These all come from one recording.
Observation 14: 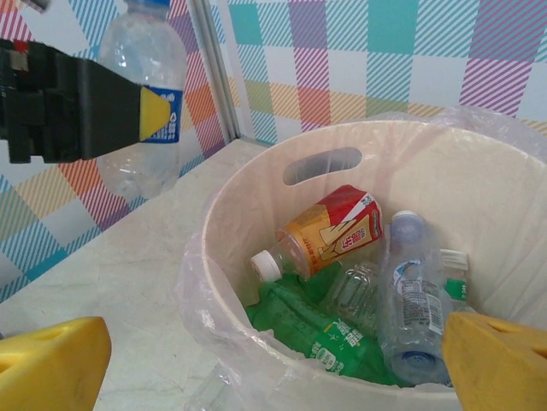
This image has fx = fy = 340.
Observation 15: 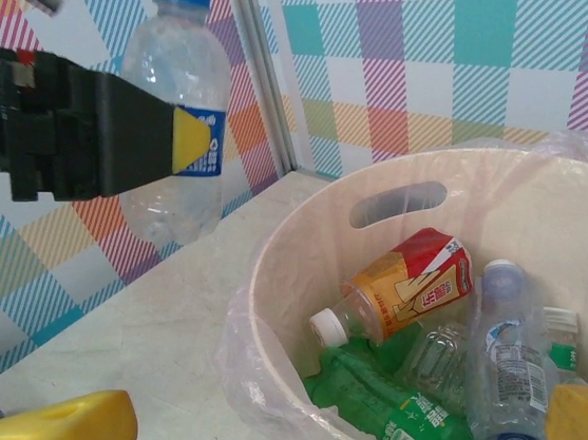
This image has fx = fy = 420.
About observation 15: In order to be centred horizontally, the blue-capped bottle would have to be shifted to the left.
